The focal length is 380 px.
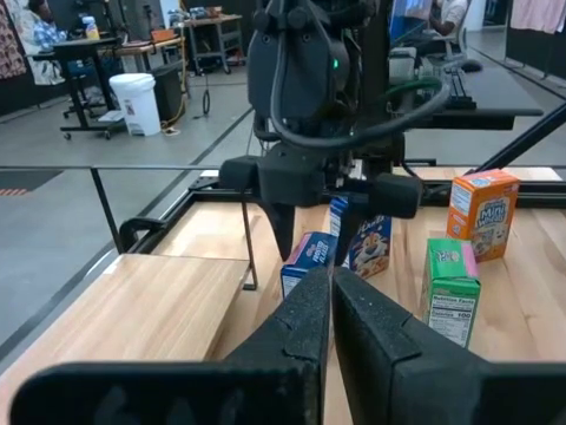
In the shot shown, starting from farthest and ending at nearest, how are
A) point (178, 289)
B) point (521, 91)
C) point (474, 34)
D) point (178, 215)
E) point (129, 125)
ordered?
point (474, 34)
point (129, 125)
point (521, 91)
point (178, 215)
point (178, 289)

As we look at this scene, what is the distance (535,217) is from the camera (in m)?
0.612

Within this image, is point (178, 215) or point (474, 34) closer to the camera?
point (178, 215)

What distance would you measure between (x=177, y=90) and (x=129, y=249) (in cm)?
422.2

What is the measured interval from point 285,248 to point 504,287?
0.994 feet

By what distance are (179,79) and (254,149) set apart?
5.599 ft

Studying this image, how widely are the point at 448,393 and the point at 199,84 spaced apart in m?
6.012

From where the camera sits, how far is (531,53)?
4.821 meters

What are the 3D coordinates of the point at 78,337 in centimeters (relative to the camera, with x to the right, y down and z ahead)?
(-22.1, 13.4, 41.5)

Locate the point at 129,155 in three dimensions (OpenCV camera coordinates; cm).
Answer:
(-142.3, -52.9, 357.7)

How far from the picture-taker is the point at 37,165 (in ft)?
11.539

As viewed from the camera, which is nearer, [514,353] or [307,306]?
[307,306]

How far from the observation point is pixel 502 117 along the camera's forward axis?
94.4 cm

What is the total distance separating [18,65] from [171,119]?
2.533 metres

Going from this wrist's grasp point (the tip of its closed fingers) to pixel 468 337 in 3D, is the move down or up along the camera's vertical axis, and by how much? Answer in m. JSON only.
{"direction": "down", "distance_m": 0.095}

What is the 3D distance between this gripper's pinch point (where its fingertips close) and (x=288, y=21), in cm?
19.6

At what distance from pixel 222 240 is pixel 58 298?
1.648 meters

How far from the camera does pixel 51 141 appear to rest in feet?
13.711

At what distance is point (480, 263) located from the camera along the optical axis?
0.525 m

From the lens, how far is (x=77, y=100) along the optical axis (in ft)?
13.485

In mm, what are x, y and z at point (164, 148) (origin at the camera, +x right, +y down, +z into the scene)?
(-1121, -609, 3659)

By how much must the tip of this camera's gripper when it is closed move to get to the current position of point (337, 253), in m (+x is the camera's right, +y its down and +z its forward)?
(0.039, 0.019, 0.253)

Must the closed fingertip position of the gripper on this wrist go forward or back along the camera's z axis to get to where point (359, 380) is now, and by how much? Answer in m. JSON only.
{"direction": "back", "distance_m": 0.034}

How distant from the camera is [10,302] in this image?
190.2cm

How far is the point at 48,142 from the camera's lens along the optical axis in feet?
13.584

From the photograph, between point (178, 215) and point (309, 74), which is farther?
point (178, 215)

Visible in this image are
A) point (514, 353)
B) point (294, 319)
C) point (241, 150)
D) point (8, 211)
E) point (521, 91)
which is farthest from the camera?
point (241, 150)
